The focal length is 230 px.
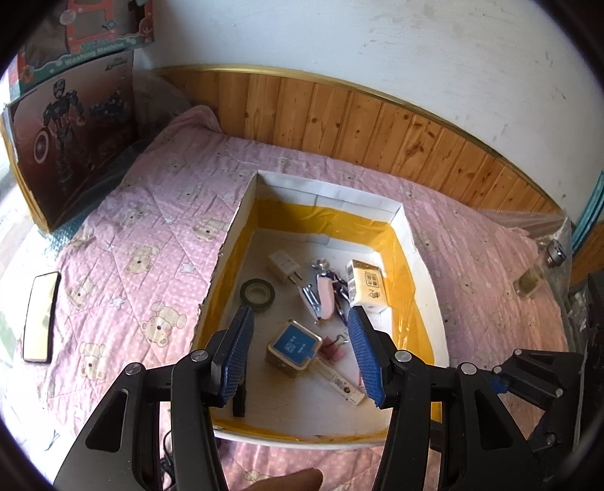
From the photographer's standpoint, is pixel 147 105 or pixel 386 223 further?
pixel 147 105

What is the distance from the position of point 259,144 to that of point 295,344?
0.574 meters

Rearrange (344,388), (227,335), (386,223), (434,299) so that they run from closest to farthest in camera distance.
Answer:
(227,335), (434,299), (344,388), (386,223)

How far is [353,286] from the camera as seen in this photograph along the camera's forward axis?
1.068ft

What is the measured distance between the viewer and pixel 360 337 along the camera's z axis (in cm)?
9.6

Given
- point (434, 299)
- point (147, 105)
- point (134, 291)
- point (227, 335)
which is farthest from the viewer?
point (147, 105)

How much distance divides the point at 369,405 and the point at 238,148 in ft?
2.137

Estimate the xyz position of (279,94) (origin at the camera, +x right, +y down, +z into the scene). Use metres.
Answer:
(-0.054, -0.422, 0.530)

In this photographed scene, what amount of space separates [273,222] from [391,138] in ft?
1.456

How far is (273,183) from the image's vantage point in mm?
319

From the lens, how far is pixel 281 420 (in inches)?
8.49

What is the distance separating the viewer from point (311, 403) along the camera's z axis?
0.770 ft

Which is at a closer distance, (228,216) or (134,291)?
(134,291)

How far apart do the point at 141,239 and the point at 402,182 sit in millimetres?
667

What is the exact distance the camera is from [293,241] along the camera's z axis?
0.395 meters

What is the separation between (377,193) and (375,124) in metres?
0.199

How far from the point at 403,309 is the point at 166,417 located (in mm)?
326

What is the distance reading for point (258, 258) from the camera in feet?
1.179

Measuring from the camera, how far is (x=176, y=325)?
0.267 m

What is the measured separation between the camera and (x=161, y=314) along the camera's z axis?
27.1cm

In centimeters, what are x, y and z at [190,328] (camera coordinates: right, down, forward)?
(-14.2, 10.1, 26.9)

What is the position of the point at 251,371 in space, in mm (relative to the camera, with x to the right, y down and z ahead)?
(-57, 145, 249)
